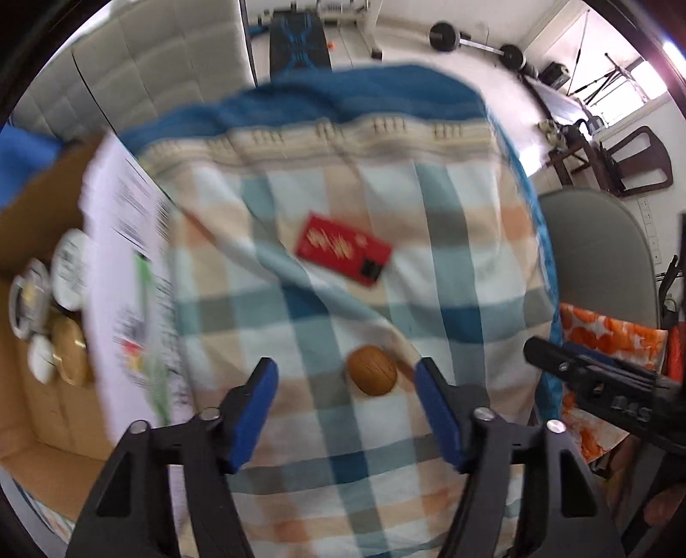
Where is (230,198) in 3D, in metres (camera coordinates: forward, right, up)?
(0.190, -0.092, 0.075)

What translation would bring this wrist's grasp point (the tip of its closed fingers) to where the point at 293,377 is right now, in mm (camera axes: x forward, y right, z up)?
(58, -39, -30)

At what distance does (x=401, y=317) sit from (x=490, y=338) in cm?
7.9

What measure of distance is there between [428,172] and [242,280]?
17.2 cm

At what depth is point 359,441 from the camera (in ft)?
0.63

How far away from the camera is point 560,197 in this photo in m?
0.24

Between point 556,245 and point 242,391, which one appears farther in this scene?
point 556,245

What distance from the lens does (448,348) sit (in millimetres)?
199

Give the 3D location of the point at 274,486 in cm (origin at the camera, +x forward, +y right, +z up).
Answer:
(17.5, -6.0, -16.9)

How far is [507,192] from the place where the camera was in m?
0.18

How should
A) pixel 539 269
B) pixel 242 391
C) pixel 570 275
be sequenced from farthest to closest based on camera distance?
pixel 570 275 > pixel 539 269 > pixel 242 391

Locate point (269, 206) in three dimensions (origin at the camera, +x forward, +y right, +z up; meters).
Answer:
(0.194, -0.059, 0.067)

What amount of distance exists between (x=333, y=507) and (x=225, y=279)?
220 millimetres

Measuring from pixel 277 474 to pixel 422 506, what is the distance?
0.15m

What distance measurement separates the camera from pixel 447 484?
19.6cm

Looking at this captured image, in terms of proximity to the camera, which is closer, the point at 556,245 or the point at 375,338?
the point at 375,338

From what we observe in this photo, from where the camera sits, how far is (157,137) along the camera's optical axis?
0.589ft

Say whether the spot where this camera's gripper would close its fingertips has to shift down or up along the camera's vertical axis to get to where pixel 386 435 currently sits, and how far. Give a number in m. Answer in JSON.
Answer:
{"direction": "down", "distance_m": 0.087}

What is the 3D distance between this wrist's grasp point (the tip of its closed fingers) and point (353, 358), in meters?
0.07

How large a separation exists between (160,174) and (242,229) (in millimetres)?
106

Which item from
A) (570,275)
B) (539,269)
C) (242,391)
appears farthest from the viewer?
(570,275)

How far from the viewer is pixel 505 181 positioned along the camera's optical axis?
186 millimetres

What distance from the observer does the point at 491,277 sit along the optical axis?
0.19m

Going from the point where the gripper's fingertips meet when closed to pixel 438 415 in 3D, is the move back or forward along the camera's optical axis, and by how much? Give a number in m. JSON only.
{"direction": "back", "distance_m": 0.049}

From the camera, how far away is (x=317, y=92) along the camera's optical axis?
194 millimetres

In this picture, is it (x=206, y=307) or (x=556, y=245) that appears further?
(x=556, y=245)

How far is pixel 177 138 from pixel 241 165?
0.276 feet
